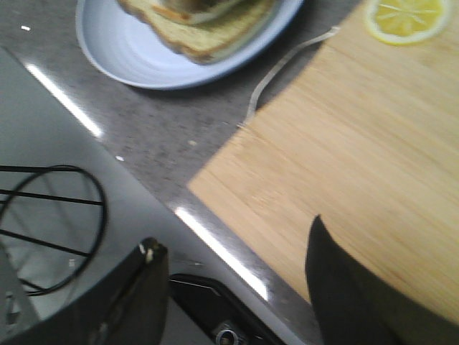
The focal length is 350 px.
end effector move to the bread seen at (211, 41) (L/R, U/D, F/B) (inches; count right and up and forward as positive): (-0.7, +2.5, +8.9)
